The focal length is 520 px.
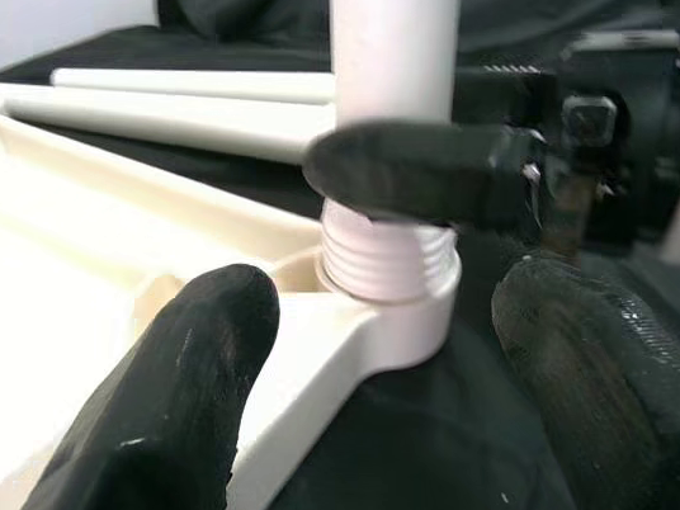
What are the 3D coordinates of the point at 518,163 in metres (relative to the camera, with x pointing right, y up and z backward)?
(0.040, 0.021, -0.116)

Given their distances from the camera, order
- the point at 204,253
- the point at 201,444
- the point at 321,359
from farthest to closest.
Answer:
1. the point at 204,253
2. the point at 321,359
3. the point at 201,444

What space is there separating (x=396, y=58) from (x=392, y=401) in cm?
12.6

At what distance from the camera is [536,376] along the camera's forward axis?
0.084 meters

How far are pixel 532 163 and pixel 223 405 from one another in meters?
0.087

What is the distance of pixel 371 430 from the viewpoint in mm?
190

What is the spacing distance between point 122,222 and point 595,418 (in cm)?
26.0

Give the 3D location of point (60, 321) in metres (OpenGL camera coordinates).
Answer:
(-0.128, -0.030, -0.236)

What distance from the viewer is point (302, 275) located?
0.212 m

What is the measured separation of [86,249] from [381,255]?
16.8 centimetres

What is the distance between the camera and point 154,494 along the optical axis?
5.7cm

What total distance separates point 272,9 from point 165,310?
1.887ft

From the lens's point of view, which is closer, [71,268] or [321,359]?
[321,359]

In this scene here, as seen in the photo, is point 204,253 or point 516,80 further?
point 204,253

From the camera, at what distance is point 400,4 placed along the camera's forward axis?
0.129 meters

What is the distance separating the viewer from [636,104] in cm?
11.4

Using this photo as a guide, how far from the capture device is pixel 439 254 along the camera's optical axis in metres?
0.182

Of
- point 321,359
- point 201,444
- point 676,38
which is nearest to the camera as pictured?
point 201,444

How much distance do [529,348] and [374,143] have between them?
6.7cm

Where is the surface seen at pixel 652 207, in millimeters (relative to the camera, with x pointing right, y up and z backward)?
(73, 11, -119)

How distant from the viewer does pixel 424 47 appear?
5.30 inches

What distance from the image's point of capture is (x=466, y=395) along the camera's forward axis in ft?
0.650

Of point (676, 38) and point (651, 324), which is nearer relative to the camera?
point (651, 324)
